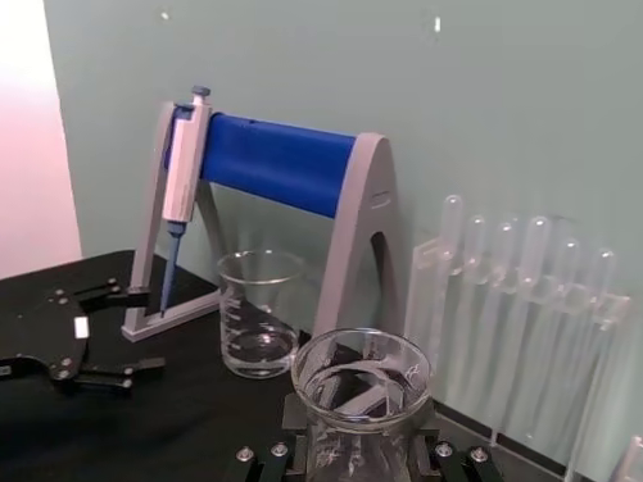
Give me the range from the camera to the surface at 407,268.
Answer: 0.494 metres, roughly.
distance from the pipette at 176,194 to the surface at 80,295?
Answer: About 0.146 metres apart.
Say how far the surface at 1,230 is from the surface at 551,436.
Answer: They're about 1.001 metres apart.
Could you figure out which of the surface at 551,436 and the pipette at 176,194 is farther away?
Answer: The pipette at 176,194, it's more distant.
